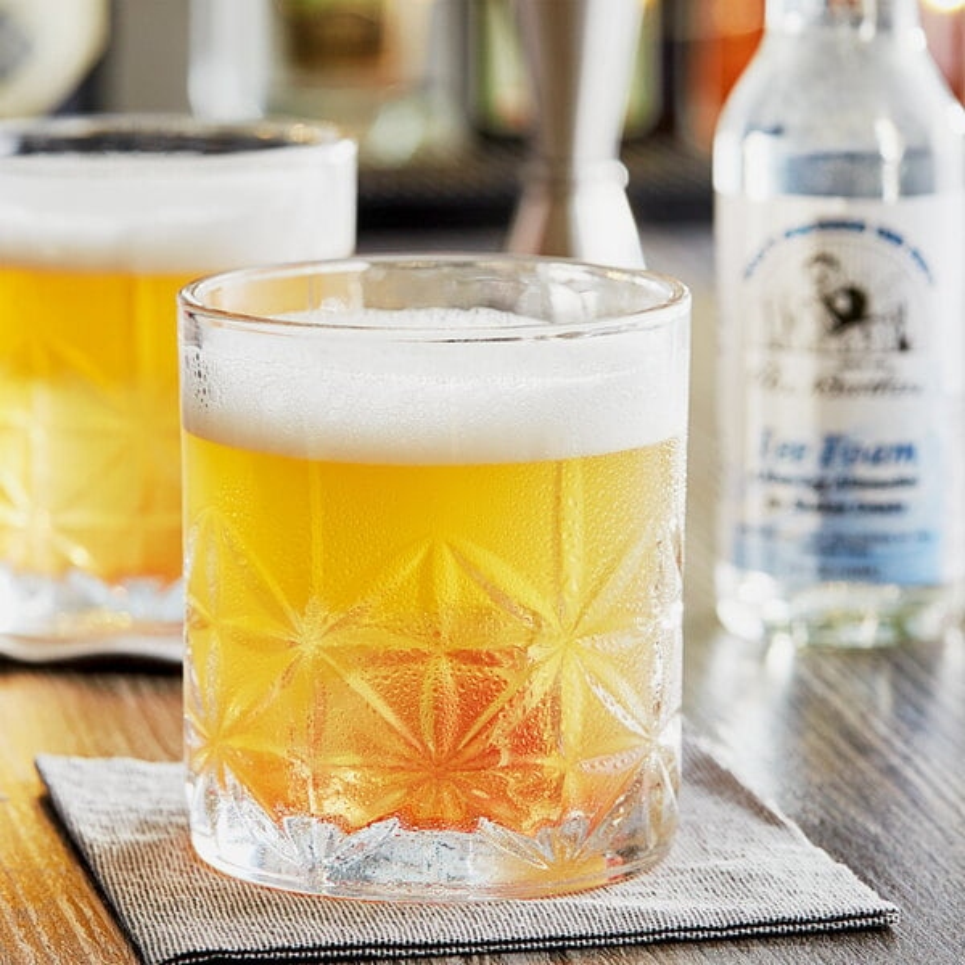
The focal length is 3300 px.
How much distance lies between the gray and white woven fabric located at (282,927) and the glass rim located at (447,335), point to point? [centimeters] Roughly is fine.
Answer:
Approx. 10 cm.
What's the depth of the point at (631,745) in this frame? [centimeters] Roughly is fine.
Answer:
Approx. 54 cm.
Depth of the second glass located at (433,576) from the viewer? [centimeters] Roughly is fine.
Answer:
Approx. 52 cm.
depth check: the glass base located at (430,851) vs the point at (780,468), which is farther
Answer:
The point at (780,468).
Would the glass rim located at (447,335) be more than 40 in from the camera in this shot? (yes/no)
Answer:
No.
